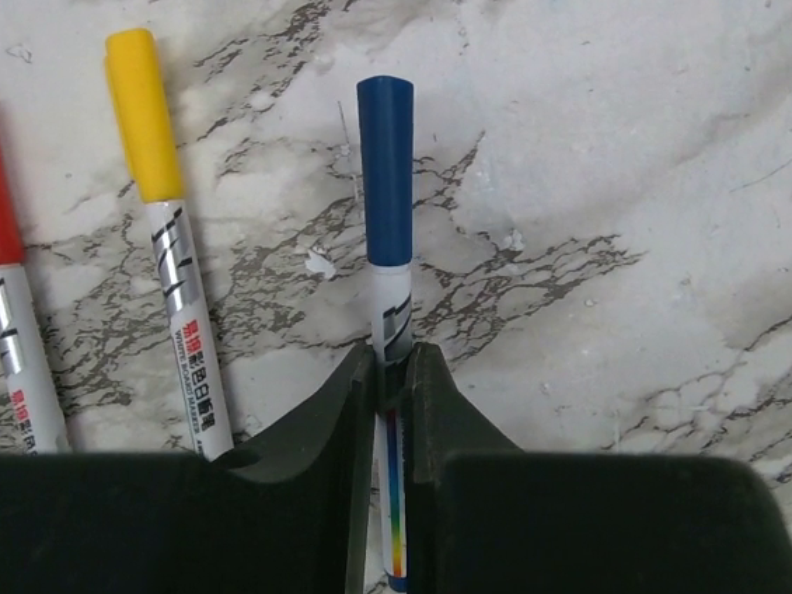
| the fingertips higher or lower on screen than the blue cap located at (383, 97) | Lower. |
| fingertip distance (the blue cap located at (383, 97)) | 0.067 m. |
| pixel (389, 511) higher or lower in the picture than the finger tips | Lower. |
